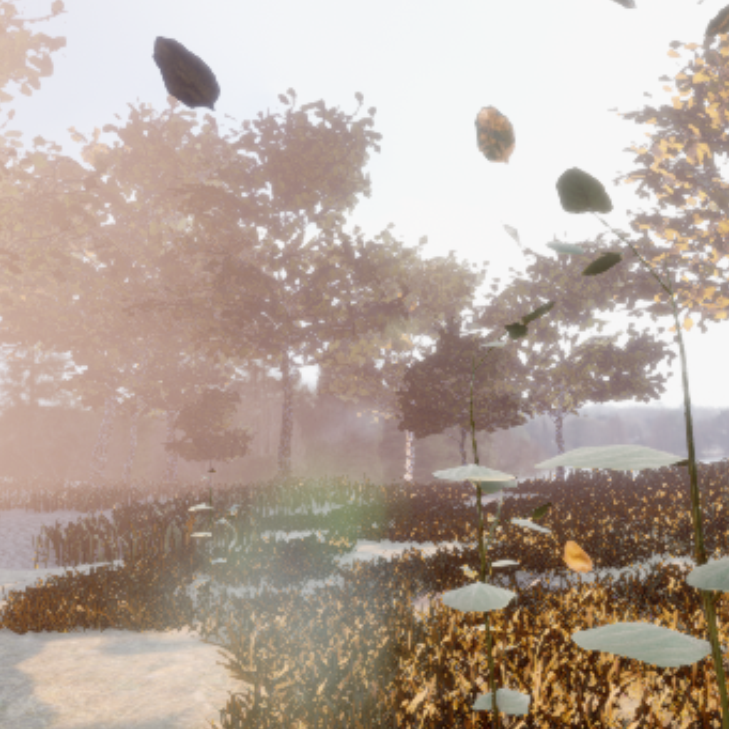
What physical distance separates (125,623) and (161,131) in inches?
2411

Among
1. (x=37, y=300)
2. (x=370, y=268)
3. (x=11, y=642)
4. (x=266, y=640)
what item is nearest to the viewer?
(x=266, y=640)

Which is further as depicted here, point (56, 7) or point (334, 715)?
point (56, 7)

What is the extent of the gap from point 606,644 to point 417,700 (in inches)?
158

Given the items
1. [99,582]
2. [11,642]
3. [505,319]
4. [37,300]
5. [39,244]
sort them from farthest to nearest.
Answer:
[37,300]
[505,319]
[39,244]
[99,582]
[11,642]

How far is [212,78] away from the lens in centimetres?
349

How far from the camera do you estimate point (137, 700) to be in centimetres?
725

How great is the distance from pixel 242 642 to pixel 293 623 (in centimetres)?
120

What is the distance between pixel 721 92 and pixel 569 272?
16120 millimetres

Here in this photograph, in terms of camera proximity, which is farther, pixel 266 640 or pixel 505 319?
pixel 505 319

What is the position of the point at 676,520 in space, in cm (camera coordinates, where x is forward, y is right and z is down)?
(1759, 819, 409)

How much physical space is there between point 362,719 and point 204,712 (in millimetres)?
1876

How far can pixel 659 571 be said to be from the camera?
11.6 m

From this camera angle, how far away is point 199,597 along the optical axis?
1261 cm

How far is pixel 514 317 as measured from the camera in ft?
170

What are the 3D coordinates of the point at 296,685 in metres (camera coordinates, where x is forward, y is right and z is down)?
(6.75, -0.66, 3.17)

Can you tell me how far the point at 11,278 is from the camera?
46758mm

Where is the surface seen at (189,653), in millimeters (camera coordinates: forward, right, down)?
(9099, -2302, 3829)

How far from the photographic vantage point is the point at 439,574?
522 inches

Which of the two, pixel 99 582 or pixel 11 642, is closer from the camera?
pixel 11 642

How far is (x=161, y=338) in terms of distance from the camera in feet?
201

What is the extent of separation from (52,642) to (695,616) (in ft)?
29.3

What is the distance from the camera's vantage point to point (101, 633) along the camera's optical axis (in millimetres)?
10383
